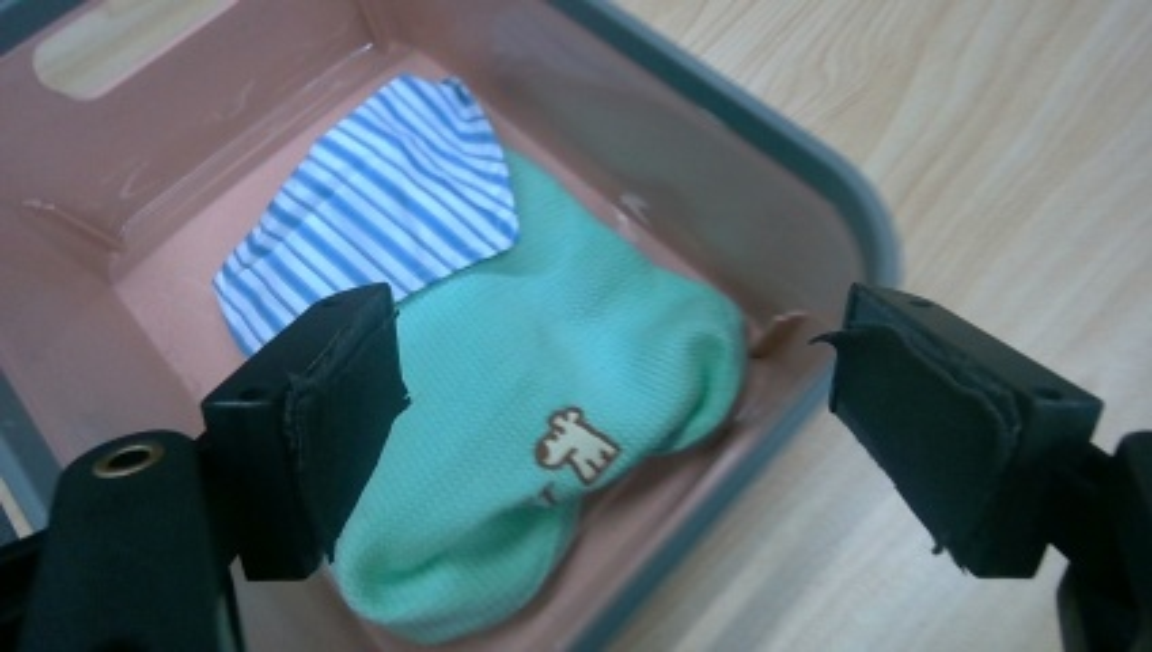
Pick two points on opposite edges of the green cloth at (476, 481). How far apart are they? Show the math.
True span ≈ 15.0 cm
Opposite edges: (377, 621), (639, 254)
Apparent span = √((639 − 377)² + (621 − 254)²) = 451 px
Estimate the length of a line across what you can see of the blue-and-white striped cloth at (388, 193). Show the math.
True span ≈ 12.0 cm
Opposite edges: (217, 274), (497, 142)
Apparent span = √((497 − 217)² + (274 − 142)²) = 310 px
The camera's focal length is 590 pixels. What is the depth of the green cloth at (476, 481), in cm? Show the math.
Distance = focal length × true span ÷ apparent span = 590 × 15.0 ÷ 451 = 19.6 cm
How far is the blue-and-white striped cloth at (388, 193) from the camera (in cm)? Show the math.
Distance = focal length × true span ÷ apparent span = 590 × 12.0 ÷ 310 = 22.8 cm
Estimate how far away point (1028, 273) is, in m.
0.23
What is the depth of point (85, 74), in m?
0.22
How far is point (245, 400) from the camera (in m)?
0.07
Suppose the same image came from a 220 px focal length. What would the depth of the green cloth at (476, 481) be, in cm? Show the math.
Distance = focal length × true span ÷ apparent span = 220 × 15.0 ÷ 451 = 7.3 cm
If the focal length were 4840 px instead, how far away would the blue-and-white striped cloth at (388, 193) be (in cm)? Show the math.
Distance = focal length × true span ÷ apparent span = 4840 × 12.0 ÷ 310 = 187.4 cm
